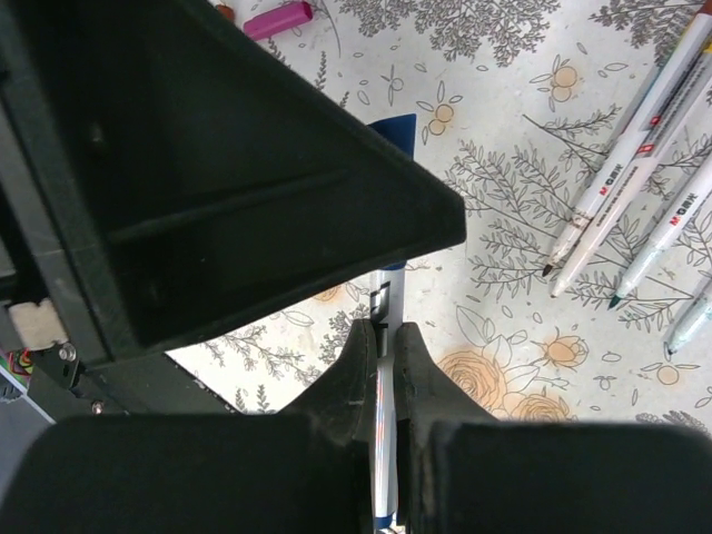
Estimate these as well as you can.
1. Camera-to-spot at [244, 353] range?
32.6 cm
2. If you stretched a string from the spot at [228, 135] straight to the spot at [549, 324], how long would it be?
19.5 cm
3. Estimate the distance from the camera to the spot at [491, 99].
23.8 cm
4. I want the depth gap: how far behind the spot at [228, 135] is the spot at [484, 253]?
15.3 cm
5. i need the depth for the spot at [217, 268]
10.3 cm
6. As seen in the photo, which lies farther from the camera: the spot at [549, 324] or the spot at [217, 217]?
The spot at [549, 324]
